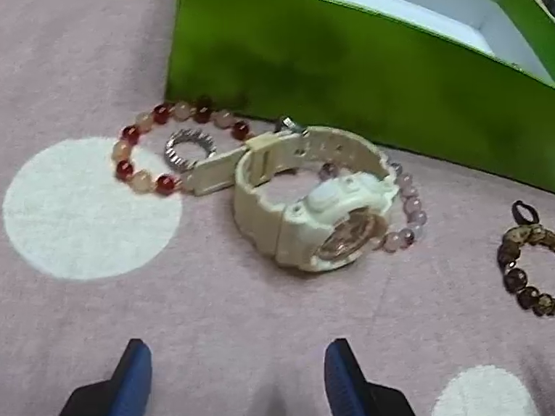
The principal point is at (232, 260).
Prompt: What is the camera-relative position of the cream watch, in centimetres, with the axes x right, y down, z forward?
Response: 2.9, -0.1, 14.7

